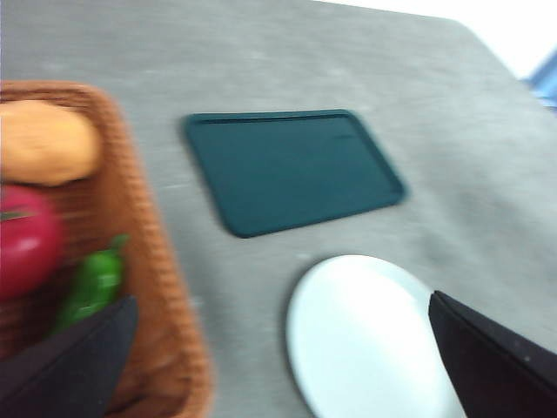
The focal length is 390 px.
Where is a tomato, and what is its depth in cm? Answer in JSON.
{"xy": [30, 225], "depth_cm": 25.4}
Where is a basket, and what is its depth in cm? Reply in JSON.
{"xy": [165, 379], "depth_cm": 26.9}
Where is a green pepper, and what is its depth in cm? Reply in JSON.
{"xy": [97, 280], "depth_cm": 28.0}
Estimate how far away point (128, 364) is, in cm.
28.7
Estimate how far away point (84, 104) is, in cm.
34.4
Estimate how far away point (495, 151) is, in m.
0.696
